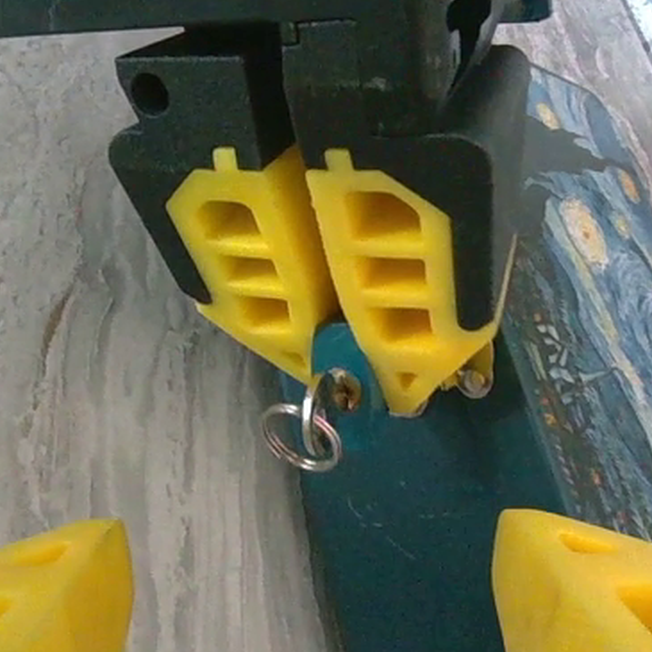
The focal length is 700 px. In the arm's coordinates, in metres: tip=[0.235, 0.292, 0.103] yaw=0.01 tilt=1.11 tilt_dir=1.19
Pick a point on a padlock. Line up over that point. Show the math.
Padlock: at (343, 347)
Spot straight below the gripper: (74, 609)
Gap right in the picture ~ 0.015 m
Gap up in the picture ~ 0.038 m
Picture right, in the arm's axes = (cos(yaw), sin(yaw)) = (cos(0.01), sin(0.01)) = (1.000, 0.010)
Picture up, in the arm's axes = (-sin(yaw), cos(yaw)) = (-0.010, 1.000)
Move = gap right * picture right + gap up * picture up = 0.015 * (1.000, 0.010) + 0.038 * (-0.010, 1.000) = (0.015, 0.038) m
Target = tip + move = (0.235, 0.292) + (0.015, 0.038) = (0.250, 0.330) m
Distance to move = sqrt(0.015**2 + 0.038**2) = 0.041 m
Lined up already (within 0.02 m)? 0.041 >= 0.02, so no
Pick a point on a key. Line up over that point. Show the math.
Key: at (343, 384)
Spot straight below the gripper: (74, 609)
Gap right in the picture ~ 0.022 m
Gap up in the picture ~ 0.036 m
Picture right, in the arm's axes = (cos(yaw), sin(yaw)) = (cos(0.01), sin(0.01)) = (1.000, 0.010)
Picture up, in the arm's axes = (-sin(yaw), cos(yaw)) = (-0.010, 1.000)
Move = gap right * picture right + gap up * picture up = 0.022 * (1.000, 0.010) + 0.036 * (-0.010, 1.000) = (0.022, 0.036) m
Target = tip + move = (0.235, 0.292) + (0.022, 0.036) = (0.257, 0.328) m
Distance to move = sqrt(0.022**2 + 0.036**2) = 0.042 m
Lined up already (within 0.02 m)? 0.042 >= 0.02, so no
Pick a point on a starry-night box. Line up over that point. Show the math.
Starry-night box: at (626, 393)
Spot straight below the gripper: (74, 609)
Gap right in the picture ~ 0.104 m
Gap up in the picture ~ 0.048 m
Picture right, in the arm's axes = (cos(yaw), sin(yaw)) = (cos(0.01), sin(0.01)) = (1.000, 0.010)
Picture up, in the arm's axes = (-sin(yaw), cos(yaw)) = (-0.010, 1.000)
Move = gap right * picture right + gap up * picture up = 0.104 * (1.000, 0.010) + 0.048 * (-0.010, 1.000) = (0.104, 0.049) m
Target = tip + move = (0.235, 0.292) + (0.104, 0.049) = (0.339, 0.341) m
Distance to move = sqrt(0.104**2 + 0.049**2) = 0.115 m
Lined up already (within 0.02 m)? 0.115 >= 0.02, so no
